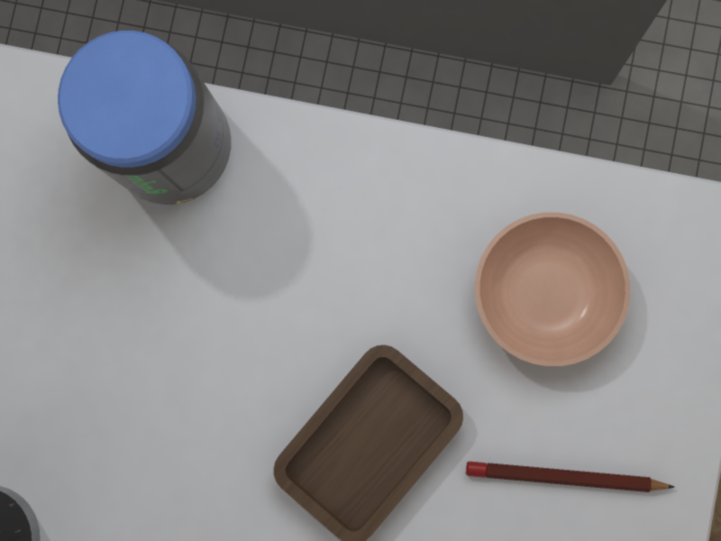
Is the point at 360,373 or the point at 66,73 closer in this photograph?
the point at 66,73

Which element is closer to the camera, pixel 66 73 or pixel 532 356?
pixel 66 73

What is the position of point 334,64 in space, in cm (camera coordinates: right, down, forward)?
(-3.8, -30.4, 165.9)

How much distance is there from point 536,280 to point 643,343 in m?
0.074

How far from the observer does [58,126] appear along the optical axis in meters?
0.705

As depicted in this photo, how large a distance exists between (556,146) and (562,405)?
1007mm

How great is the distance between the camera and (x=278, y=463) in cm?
66.0

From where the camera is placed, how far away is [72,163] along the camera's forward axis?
702mm

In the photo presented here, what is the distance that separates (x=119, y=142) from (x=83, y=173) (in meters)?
0.131

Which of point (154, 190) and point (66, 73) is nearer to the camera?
point (66, 73)

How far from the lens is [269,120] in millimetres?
700

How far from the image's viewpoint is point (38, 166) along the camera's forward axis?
0.703 metres

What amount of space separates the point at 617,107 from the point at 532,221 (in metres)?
1.032

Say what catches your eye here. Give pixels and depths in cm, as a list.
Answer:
- tray (368,444): 67.3 cm
- bowl (552,288): 67.7 cm
- jar (144,117): 58.1 cm
- pencil (564,477): 66.1 cm

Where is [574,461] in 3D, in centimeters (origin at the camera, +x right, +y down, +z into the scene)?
(12.7, 11.3, 67.0)

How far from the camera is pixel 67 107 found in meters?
0.583

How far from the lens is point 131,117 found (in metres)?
0.581

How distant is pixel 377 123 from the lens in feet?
2.287
